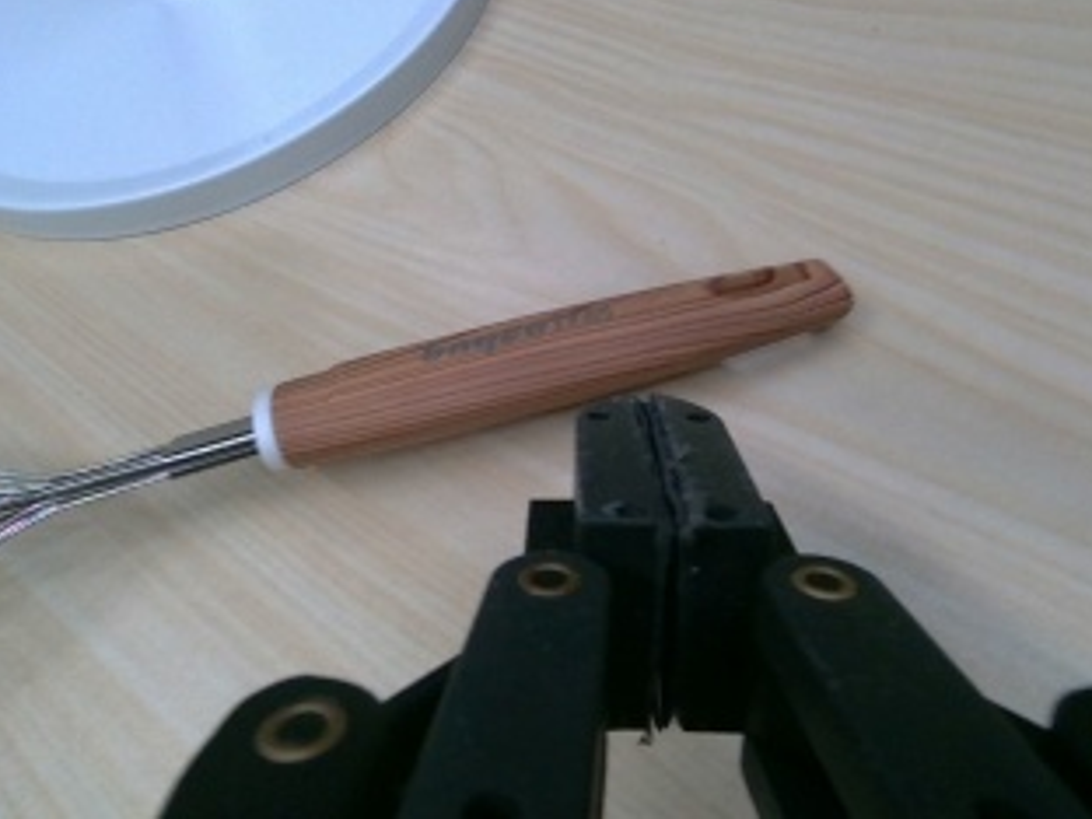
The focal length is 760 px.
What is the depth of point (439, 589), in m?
0.151
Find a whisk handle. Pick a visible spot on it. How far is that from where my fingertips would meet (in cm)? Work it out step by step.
Where the fingertips would meet: at (626, 443), depth ≈ 11.2 cm
Whisk handle: at (561, 355), depth ≈ 15.1 cm
Forward = object depth - fingertip depth = 15.1 - 11.2 = 3.9 cm
Right of the fingertips ≈ -1.0 cm
Down from the fingertips ≈ -1.5 cm
Distance = √(forward² + right² + down²) = √(3.9² + (-1.0)² + (-1.5)²) = 4.3 cm
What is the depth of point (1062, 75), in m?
0.188
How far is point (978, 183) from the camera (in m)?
0.177
